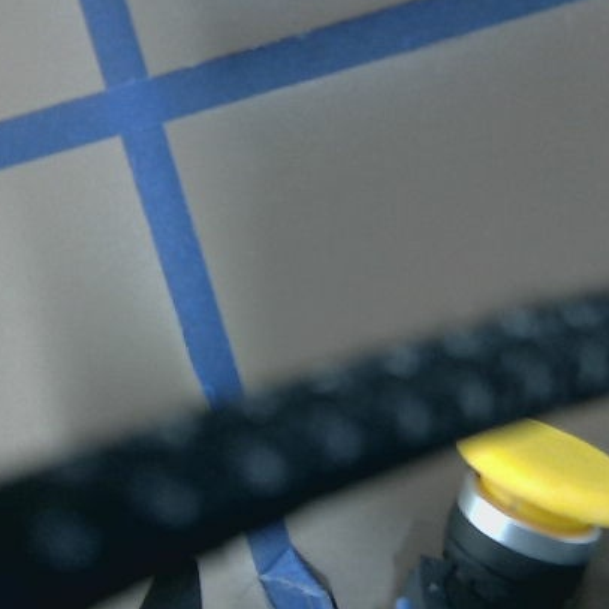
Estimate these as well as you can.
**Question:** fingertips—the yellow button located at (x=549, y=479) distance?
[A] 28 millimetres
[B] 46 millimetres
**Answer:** B

